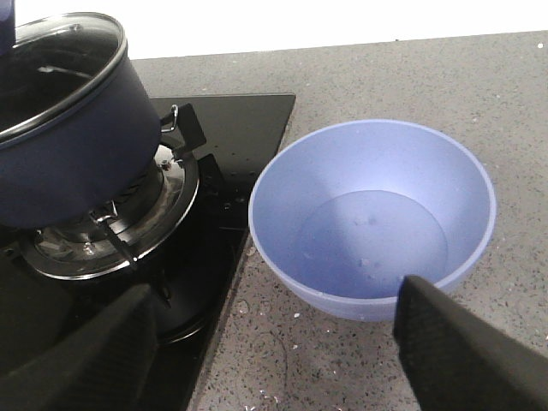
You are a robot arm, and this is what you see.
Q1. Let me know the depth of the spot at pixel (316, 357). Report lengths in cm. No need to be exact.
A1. 27

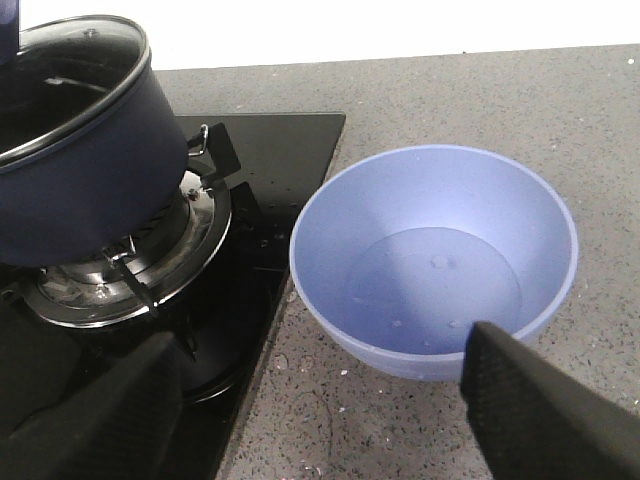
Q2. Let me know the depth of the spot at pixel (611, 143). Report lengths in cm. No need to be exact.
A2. 38

